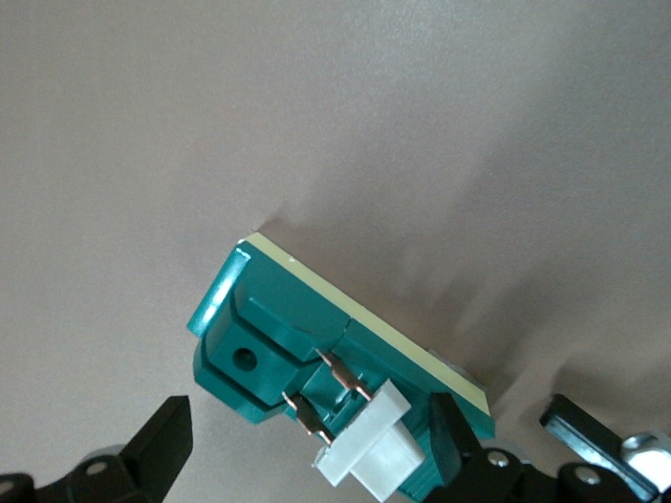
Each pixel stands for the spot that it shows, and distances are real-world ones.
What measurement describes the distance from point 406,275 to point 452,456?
0.069m

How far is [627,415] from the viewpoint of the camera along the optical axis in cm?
16.1

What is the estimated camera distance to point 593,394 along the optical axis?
16.2 cm

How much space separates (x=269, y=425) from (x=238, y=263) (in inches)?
3.51

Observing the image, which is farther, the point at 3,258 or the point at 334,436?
the point at 3,258

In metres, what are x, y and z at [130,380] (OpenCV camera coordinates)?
(-0.105, 0.065, 0.204)

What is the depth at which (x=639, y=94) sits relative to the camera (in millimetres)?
136

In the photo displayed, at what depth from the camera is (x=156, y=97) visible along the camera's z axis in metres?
0.169

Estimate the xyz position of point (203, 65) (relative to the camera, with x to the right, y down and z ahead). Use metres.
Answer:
(-0.054, -0.076, 0.162)

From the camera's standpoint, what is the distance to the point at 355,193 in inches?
6.38

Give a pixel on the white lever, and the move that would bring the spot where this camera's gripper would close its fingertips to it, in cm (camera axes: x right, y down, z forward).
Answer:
(372, 454), offset (2.2, 0.4, -3.6)

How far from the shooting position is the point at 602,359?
0.519ft

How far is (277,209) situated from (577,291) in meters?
0.123

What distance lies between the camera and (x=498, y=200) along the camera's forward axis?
0.500 feet

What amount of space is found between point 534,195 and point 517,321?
0.164 feet

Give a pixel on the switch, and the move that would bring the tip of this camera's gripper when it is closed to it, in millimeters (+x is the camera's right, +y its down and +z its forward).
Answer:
(299, 330), offset (-2, -35, -34)

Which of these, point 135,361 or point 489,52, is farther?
point 135,361

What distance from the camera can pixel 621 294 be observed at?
0.497ft

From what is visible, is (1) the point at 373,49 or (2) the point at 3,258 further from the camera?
(2) the point at 3,258
